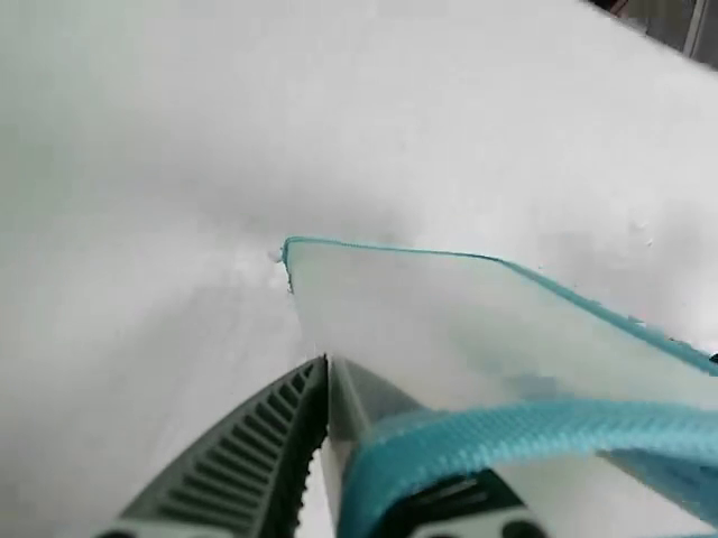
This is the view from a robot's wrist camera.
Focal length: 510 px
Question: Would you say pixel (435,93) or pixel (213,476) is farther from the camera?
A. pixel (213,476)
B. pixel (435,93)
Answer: B

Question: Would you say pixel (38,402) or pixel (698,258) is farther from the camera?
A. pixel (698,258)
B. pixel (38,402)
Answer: A

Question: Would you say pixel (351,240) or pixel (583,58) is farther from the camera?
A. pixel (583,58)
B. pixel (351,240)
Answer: A

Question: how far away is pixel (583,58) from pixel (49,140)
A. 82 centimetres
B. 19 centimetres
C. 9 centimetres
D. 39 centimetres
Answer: D

